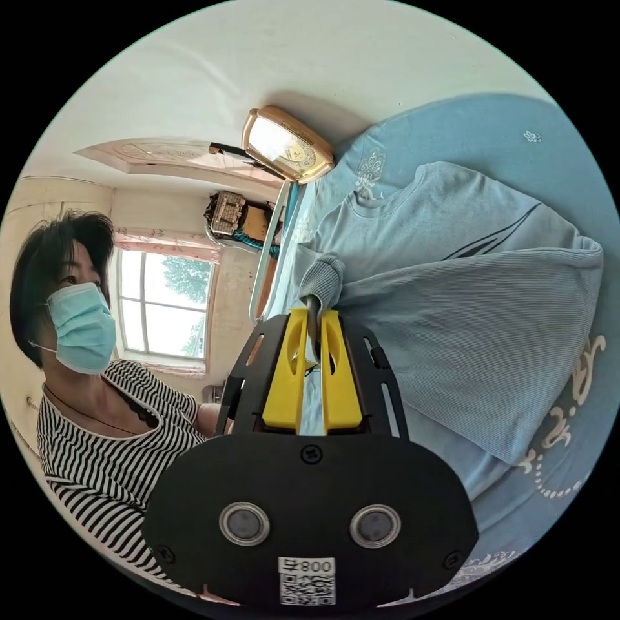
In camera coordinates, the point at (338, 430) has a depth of 59 millimeters.
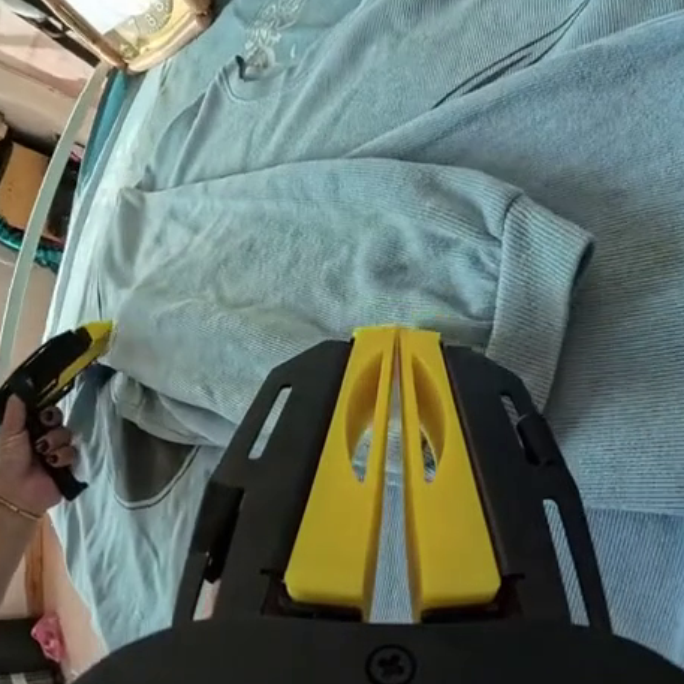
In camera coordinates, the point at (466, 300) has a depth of 186 millimeters.
